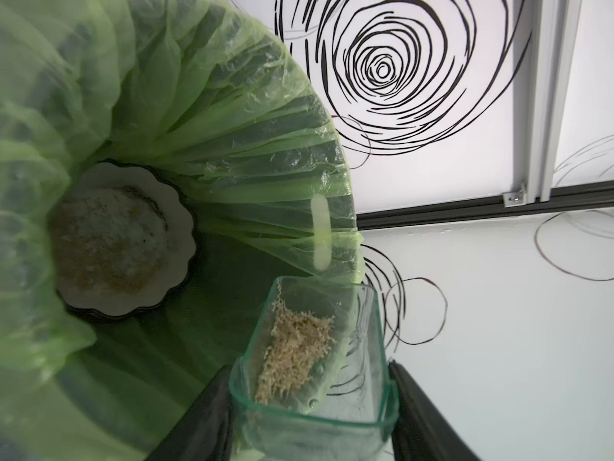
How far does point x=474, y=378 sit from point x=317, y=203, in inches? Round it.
~15 inches
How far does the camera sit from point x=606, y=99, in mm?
315 millimetres.
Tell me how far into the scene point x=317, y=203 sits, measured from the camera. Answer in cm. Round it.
Depth: 22 centimetres.
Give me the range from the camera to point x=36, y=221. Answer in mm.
The camera is 64 millimetres from point x=36, y=221.
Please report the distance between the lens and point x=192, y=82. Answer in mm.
Its depth is about 140 millimetres.
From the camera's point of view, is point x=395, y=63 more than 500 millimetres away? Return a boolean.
false
